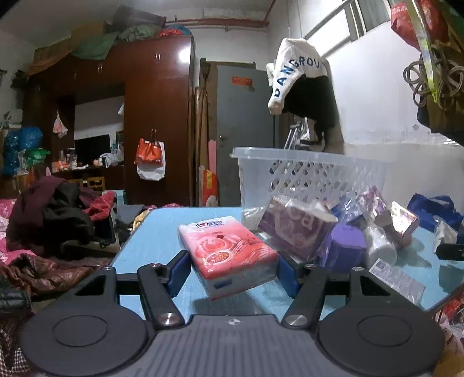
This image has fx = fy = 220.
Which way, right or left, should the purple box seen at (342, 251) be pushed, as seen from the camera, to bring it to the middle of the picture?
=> left
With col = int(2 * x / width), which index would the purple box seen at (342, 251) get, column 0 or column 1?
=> column 1
